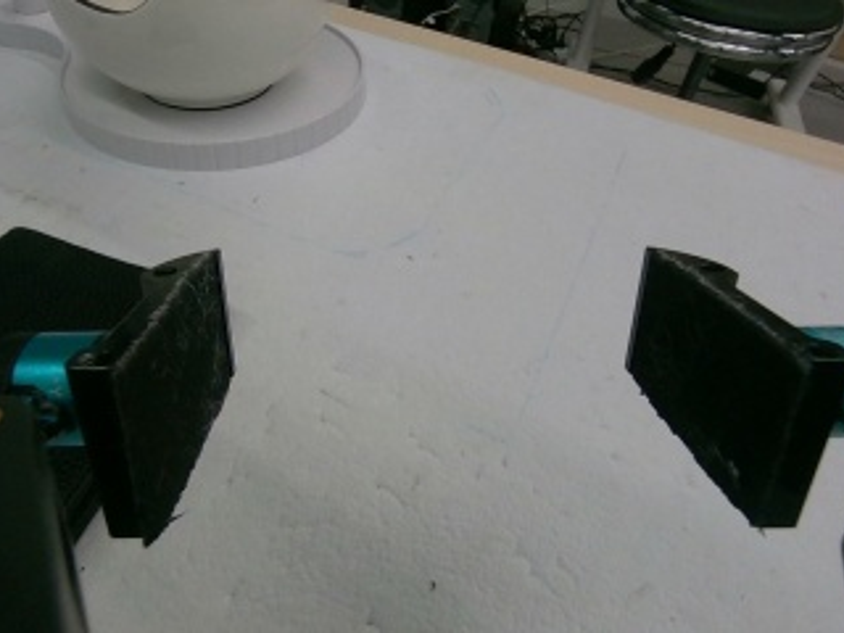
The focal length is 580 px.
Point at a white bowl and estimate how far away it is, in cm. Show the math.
Position in the image: (196, 51)
Endpoints: (80, 54), (304, 54)
Apparent span = 304 − 80 = 224 px
Physical span ≈ 10.3 cm
Depth = focal length × physical span ÷ apparent span = 580 × 10.3 ÷ 224 = 26.7 cm
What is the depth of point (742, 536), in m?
0.173
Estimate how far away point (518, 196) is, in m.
0.280
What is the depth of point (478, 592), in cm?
15.9
